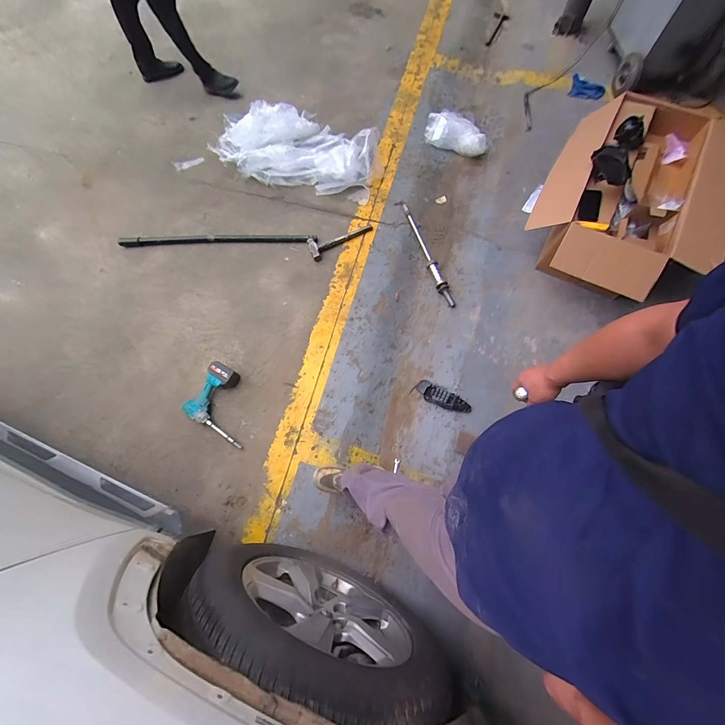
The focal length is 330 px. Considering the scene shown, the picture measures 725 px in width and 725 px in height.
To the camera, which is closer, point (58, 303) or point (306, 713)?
point (306, 713)

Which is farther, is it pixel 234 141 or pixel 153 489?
pixel 234 141

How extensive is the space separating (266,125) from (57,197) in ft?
3.934

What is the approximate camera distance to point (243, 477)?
1.339 metres

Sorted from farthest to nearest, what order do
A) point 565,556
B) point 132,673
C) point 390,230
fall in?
point 390,230, point 132,673, point 565,556

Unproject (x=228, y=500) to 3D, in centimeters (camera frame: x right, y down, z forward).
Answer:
(-53.3, 54.9, 130.6)

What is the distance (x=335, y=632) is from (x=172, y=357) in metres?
1.249

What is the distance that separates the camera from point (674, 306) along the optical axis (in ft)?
1.295

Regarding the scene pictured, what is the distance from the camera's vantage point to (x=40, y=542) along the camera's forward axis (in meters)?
0.659

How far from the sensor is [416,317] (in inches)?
62.17

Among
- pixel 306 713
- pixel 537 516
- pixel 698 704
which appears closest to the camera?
pixel 698 704

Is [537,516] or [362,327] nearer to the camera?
[537,516]

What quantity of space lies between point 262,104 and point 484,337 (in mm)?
1586

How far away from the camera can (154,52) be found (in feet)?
6.218

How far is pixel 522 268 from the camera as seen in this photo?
162.8cm

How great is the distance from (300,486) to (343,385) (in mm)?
445

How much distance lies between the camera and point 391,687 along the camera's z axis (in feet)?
2.144

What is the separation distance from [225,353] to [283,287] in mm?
409

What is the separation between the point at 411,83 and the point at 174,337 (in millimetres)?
2063

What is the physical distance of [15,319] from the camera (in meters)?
1.587

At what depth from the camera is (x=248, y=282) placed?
1.588 meters

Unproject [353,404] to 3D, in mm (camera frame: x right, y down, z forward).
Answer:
(-38, 180, 1411)

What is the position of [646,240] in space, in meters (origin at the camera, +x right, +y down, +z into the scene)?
(1.139, -0.488, 1.317)
